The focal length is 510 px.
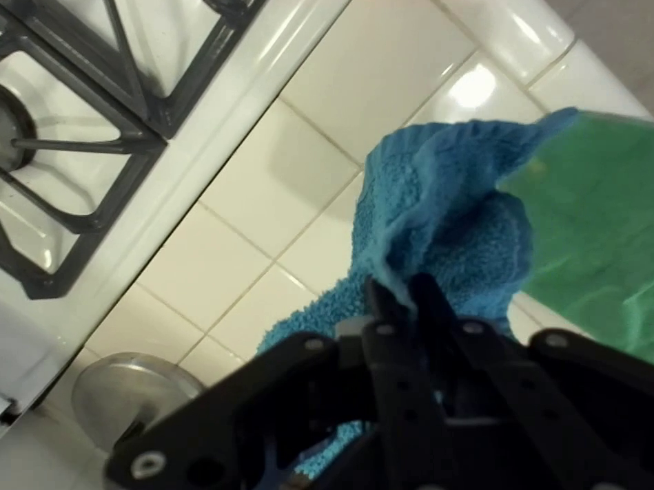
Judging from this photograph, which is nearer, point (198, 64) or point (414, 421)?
point (414, 421)

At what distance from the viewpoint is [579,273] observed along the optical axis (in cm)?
38.4

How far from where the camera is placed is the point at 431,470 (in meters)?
0.07

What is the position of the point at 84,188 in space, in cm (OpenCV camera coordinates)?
(-21.8, -5.0, 44.8)

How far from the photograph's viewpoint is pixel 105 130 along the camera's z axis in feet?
1.40

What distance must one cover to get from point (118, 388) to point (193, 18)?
36.3 cm

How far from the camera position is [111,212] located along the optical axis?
43.2cm

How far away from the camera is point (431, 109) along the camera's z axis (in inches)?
13.86

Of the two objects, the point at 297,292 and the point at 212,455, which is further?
the point at 297,292

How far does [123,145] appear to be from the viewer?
0.38 metres

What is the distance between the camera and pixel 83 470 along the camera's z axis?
56.8 cm

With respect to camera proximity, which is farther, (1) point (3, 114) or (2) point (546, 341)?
(1) point (3, 114)

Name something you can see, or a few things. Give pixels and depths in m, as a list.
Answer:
- towel (408, 176): 0.167 m
- green cloth (632, 238): 0.366 m

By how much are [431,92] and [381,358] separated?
27.6 cm

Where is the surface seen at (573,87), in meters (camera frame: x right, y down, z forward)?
(0.159, -0.102, 0.332)

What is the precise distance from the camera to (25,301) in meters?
0.51

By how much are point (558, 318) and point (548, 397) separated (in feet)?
1.15

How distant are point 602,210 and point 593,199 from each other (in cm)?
1.1
